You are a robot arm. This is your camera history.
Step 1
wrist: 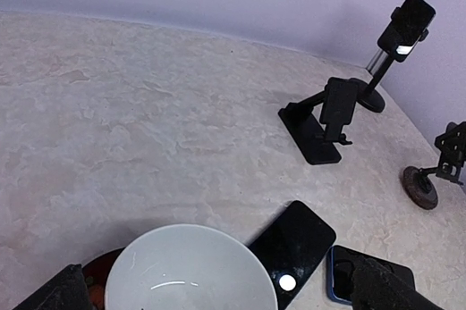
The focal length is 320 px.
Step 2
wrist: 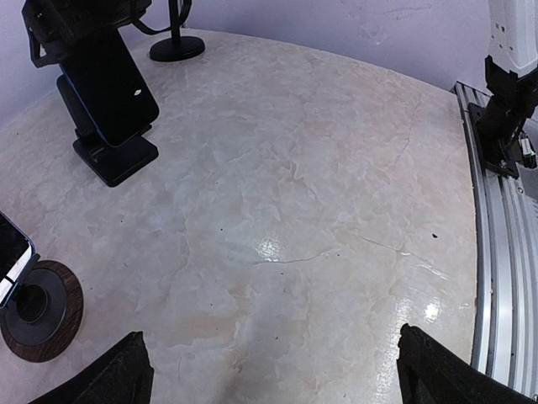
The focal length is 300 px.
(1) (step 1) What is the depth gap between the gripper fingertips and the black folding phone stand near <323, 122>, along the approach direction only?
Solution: I'd say 32.5 centimetres.
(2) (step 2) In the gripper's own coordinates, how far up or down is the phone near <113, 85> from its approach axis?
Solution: 8.1 centimetres up.
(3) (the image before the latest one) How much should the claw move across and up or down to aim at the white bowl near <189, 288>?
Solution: Move 2.3 centimetres to the left and 13.0 centimetres down to align with the white bowl near <189, 288>.
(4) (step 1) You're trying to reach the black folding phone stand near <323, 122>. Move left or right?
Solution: Right for the black folding phone stand near <323, 122>.
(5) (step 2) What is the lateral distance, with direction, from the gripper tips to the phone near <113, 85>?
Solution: Something like 15.2 centimetres to the left.
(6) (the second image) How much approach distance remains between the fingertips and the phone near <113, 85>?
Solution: Roughly 21.0 centimetres.
